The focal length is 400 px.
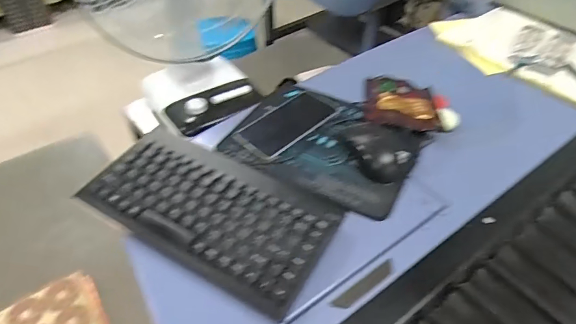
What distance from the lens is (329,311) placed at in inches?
15.52

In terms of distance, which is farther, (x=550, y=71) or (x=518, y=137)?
(x=550, y=71)

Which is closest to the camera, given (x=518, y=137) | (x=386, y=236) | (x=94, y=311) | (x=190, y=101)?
(x=386, y=236)

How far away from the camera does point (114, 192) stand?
0.479 metres

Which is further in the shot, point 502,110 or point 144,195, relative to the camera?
point 502,110

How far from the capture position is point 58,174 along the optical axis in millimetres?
988

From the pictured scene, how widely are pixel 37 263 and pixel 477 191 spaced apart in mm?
959

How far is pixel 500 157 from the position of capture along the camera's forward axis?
0.548 m

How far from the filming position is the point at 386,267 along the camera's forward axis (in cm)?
43.5

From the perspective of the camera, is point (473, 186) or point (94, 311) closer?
point (473, 186)

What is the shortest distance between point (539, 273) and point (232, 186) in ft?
1.171

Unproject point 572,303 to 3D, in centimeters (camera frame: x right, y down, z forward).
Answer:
(29.2, 14.5, 40.7)

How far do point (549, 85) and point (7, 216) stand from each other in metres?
1.137

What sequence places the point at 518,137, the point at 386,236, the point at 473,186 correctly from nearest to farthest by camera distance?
the point at 386,236 < the point at 473,186 < the point at 518,137

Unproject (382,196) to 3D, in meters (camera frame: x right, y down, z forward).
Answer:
(0.120, 0.044, 0.504)

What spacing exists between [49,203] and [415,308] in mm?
914

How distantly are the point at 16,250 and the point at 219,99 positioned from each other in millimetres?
586

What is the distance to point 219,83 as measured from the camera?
3.513 ft

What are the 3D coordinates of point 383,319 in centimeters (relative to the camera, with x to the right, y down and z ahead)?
(9.4, 15.5, 39.1)

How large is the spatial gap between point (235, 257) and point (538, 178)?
408 millimetres

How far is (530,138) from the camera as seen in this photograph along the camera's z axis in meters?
0.572

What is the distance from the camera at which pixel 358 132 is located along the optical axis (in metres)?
0.569

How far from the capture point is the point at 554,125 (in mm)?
593
